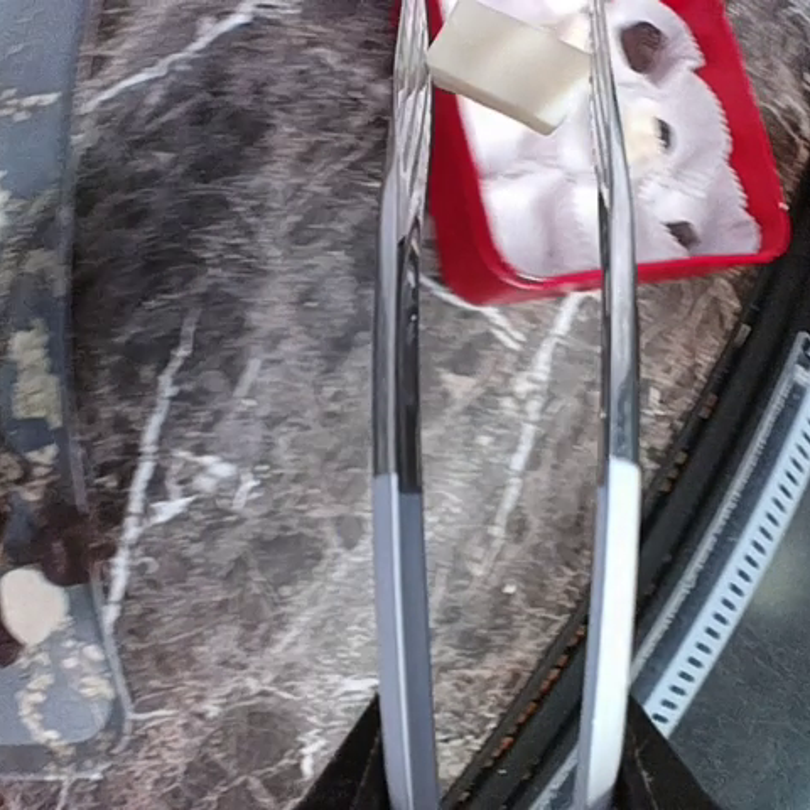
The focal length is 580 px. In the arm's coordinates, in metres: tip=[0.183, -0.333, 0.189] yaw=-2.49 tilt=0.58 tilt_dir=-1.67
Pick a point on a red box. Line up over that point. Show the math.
Red box: pixel (475, 269)
Spot straight below the gripper: (339, 528)
Gap right in the picture ≈ 0.053 m
Gap up in the picture ≈ 0.111 m
Picture right, in the arm's axes = (cos(yaw), sin(yaw)) = (cos(-2.49), sin(-2.49)) = (-0.795, -0.606)
Picture up, in the arm's axes = (-sin(yaw), cos(yaw)) = (0.606, -0.795)
Move = gap right * picture right + gap up * picture up = 0.053 * (-0.795, -0.606) + 0.111 * (0.606, -0.795) = (0.025, -0.120) m
Goal = tip + move = (0.183, -0.333) + (0.025, -0.120) = (0.208, -0.453) m
Distance to move = sqrt(0.025^2 + (-0.120)^2) = 0.123 m
Already lined up (within 0.02 m)? 0.123 >= 0.02, so no
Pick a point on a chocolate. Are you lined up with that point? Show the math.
Chocolate: pixel (643, 41)
Spot straight below the gripper: (339, 528)
Gap right in the picture ≈ 0.174 m
Gap up in the picture ≈ 0.277 m
Picture right, in the arm's axes = (cos(yaw), sin(yaw)) = (cos(-2.49), sin(-2.49)) = (-0.795, -0.606)
Picture up, in the arm's axes = (-sin(yaw), cos(yaw)) = (0.606, -0.795)
Move = gap right * picture right + gap up * picture up = 0.174 * (-0.795, -0.606) + 0.277 * (0.606, -0.795) = (0.030, -0.326) m
Goal = tip + move = (0.183, -0.333) + (0.030, -0.326) = (0.213, -0.659) m
Distance to move = sqrt(0.030^2 + (-0.326)^2) = 0.327 m
Lined up (within 0.02 m)? 0.327 >= 0.02, so no
